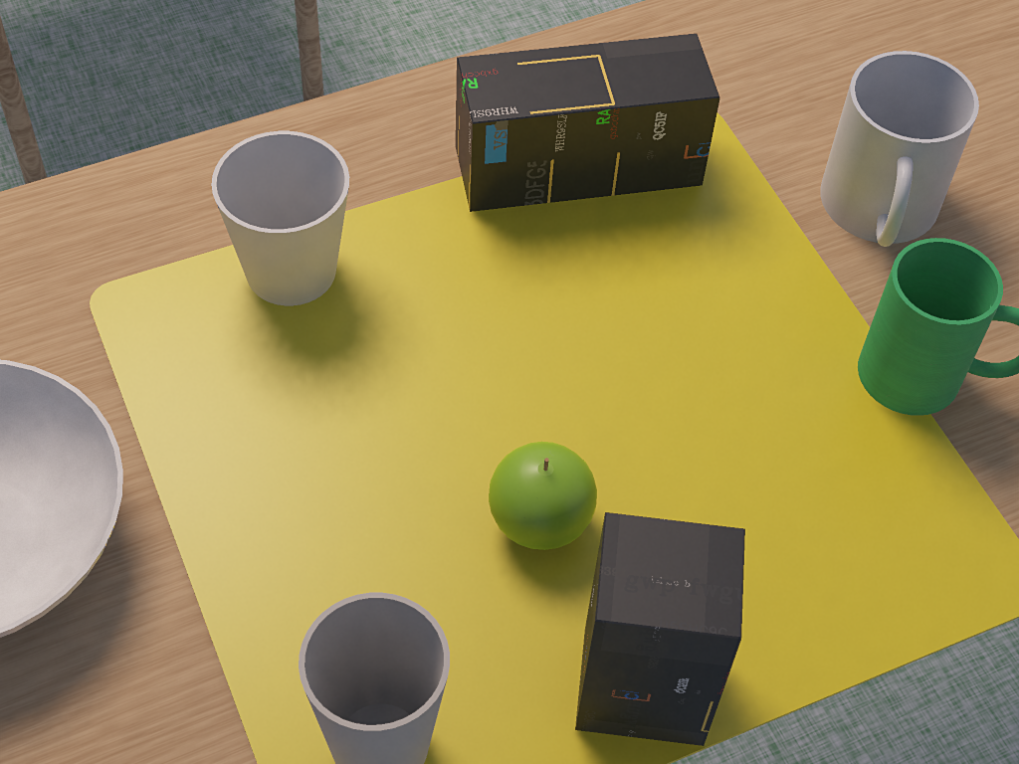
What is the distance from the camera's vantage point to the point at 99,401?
1016 millimetres

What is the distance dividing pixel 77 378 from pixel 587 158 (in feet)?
1.208

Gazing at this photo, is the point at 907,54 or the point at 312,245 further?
the point at 907,54

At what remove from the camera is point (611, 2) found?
2350 millimetres

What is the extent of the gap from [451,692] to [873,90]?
512 mm

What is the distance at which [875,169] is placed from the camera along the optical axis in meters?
1.067

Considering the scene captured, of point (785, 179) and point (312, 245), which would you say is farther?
point (785, 179)

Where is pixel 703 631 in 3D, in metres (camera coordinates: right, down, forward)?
(0.095, 0.122, 0.786)

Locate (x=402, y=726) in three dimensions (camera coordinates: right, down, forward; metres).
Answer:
(-0.052, 0.168, 0.781)

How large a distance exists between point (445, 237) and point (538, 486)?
0.816 feet

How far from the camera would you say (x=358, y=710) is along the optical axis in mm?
895

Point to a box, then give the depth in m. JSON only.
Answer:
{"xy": [583, 120], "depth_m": 1.061}

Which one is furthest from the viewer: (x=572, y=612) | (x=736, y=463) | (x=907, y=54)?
(x=907, y=54)

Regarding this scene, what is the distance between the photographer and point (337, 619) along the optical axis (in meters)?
0.821

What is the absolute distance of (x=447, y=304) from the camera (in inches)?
42.05

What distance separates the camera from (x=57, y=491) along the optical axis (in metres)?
0.969

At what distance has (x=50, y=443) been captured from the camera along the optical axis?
97.7 cm
